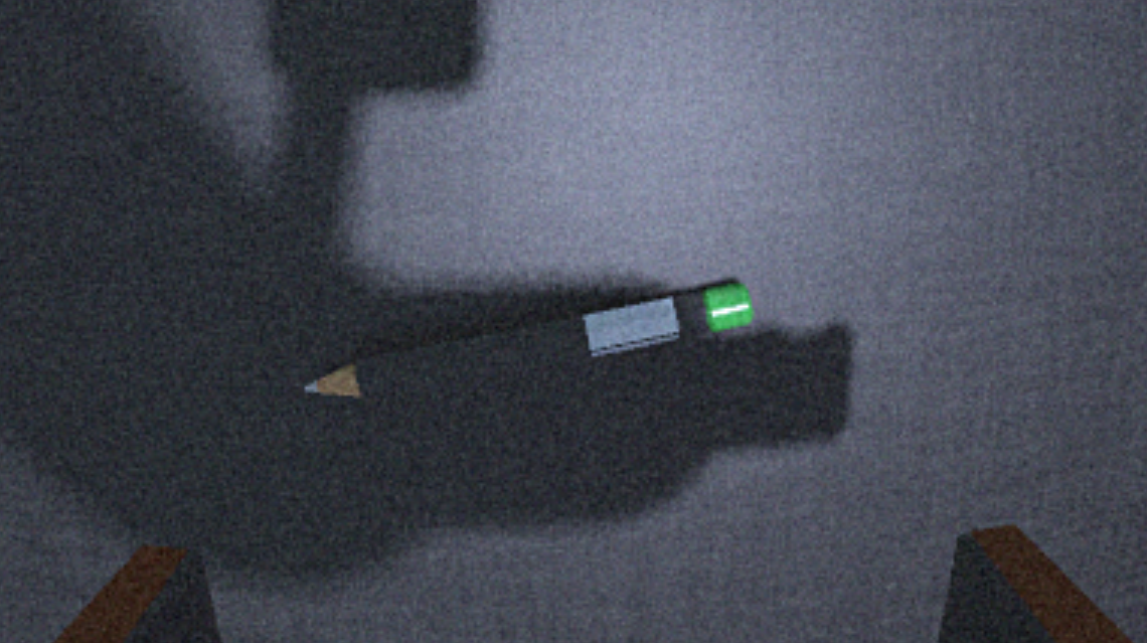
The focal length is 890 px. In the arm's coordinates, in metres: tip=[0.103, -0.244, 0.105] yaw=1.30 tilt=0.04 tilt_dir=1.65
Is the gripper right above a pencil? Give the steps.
Pencil: at (541, 345)
Spot straight below the gripper: (562, 389)
Offset right in the image: about -0.004 m
Offset up in the image: about 0.013 m
Image right, in the arm's axes = (cos(yaw), sin(yaw)) = (cos(1.30), sin(1.30)) = (0.267, 0.964)
Image up, in the arm's axes = (-sin(yaw), cos(yaw)) = (-0.964, 0.267)
Move = offset right * image right + offset up * image up = -0.004 * (0.267, 0.964) + 0.013 * (-0.964, 0.267) = (-0.014, 0.000) m
New position = tip + move = (0.103, -0.244) + (-0.014, 0.000) = (0.089, -0.244) m
Distance to move = sqrt((-0.014)^2 + 0.000^2) = 0.014 m
Lined up (within 0.02 m)? 0.014 < 0.02, so yes
